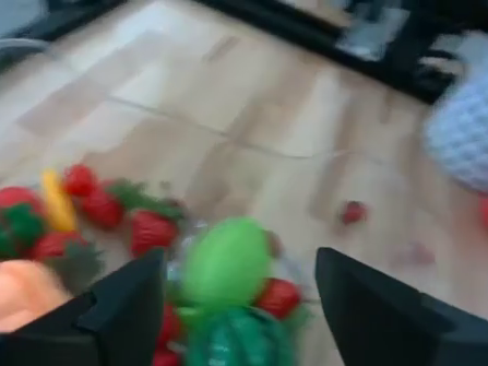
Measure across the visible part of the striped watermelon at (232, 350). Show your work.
Physical size ~ 5.2 cm
Opposite edges: (188, 350), (292, 350)
Size in pixels = 292 - 188 = 104 px
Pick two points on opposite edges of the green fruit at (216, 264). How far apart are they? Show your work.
Physical size ~ 5.4 cm
Opposite edges: (185, 264), (270, 264)
Size in pixels = 270 - 185 = 85 px
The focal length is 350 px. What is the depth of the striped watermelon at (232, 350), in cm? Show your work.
Depth = focal length * physical size / size in pixels = 350 * 5.2 / 104 = 17.5 cm
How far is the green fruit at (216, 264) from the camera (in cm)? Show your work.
Depth = focal length * physical size / size in pixels = 350 * 5.4 / 85 = 22.2 cm
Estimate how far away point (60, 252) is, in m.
0.21
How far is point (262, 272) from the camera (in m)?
0.22
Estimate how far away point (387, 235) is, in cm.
31.6
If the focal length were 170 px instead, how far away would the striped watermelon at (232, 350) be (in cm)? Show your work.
Depth = focal length * physical size / size in pixels = 170 * 5.2 / 104 = 8.5 cm
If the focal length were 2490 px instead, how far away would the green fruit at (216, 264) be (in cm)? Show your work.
Depth = focal length * physical size / size in pixels = 2490 * 5.4 / 85 = 158.2 cm
